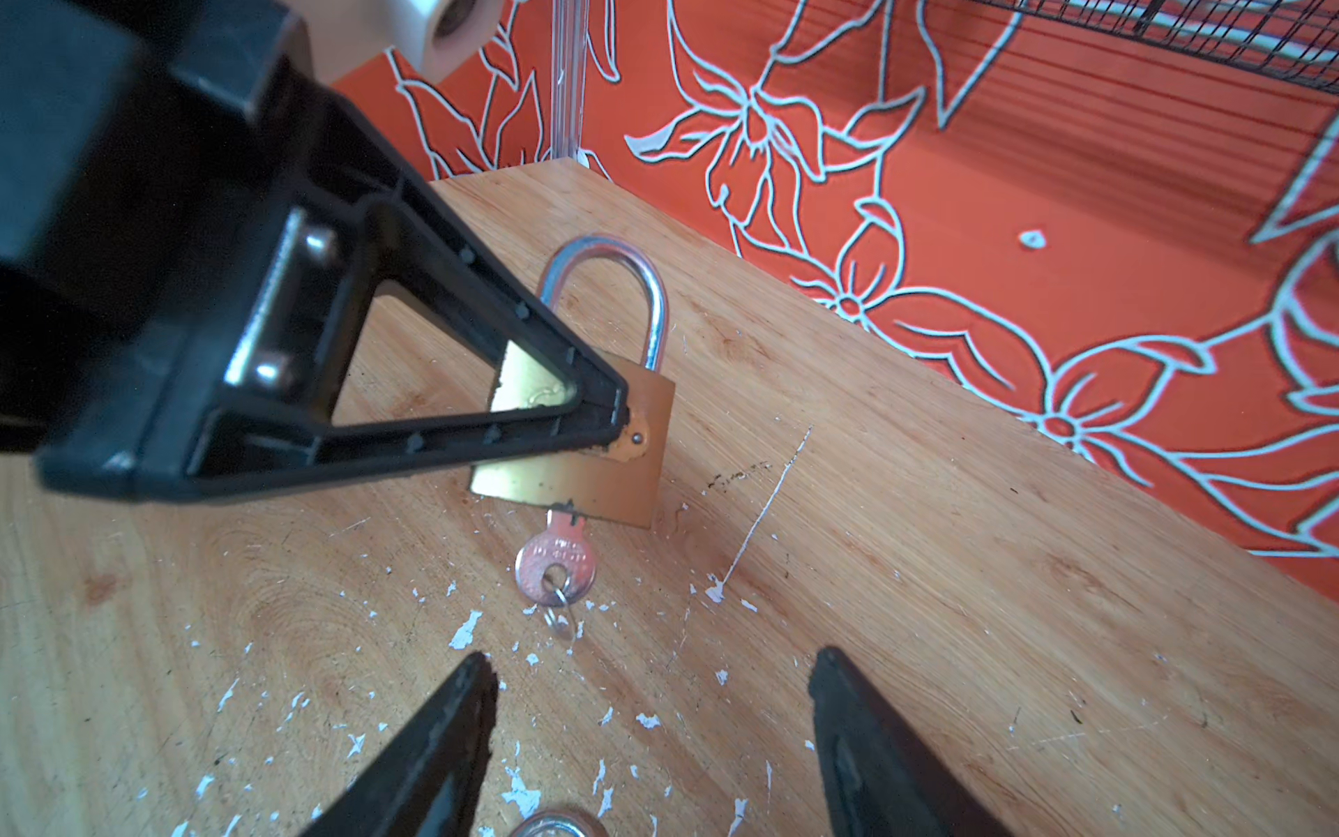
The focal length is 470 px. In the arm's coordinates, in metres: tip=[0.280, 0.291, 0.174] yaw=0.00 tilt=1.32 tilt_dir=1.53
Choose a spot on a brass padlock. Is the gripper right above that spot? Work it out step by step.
Brass padlock: at (597, 480)
Where the gripper would land: (593, 830)
Gap right in the picture ≈ -0.013 m
Gap up in the picture ≈ 0.038 m
Picture right, in the arm's axes = (cos(yaw), sin(yaw)) = (cos(0.00), sin(0.00)) = (1.000, 0.000)
Picture up, in the arm's axes = (-sin(yaw), cos(yaw)) = (0.000, 1.000)
Move = gap right × picture right + gap up × picture up = -0.013 × (1.000, 0.000) + 0.038 × (0.000, 1.000) = (-0.013, 0.038) m
Goal = tip + move = (0.280, 0.291) + (-0.013, 0.038) = (0.267, 0.329) m
Distance to move = √((-0.013)² + 0.038²) = 0.040 m
Lined up (within 0.02 m)? 0.040 ≥ 0.02, so no
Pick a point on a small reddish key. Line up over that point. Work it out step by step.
Small reddish key: at (555, 559)
Where the gripper would land: (593, 830)
Gap right in the picture ≈ -0.022 m
Gap up in the picture ≈ 0.026 m
Picture right, in the arm's axes = (cos(yaw), sin(yaw)) = (cos(0.00), sin(0.00)) = (1.000, 0.000)
Picture up, in the arm's axes = (-sin(yaw), cos(yaw)) = (0.000, 1.000)
Move = gap right × picture right + gap up × picture up = -0.022 × (1.000, 0.000) + 0.026 × (0.000, 1.000) = (-0.022, 0.026) m
Goal = tip + move = (0.280, 0.291) + (-0.022, 0.026) = (0.258, 0.317) m
Distance to move = √((-0.022)² + 0.026²) = 0.034 m
Lined up before moving (within 0.02 m)? 0.034 ≥ 0.02, so no
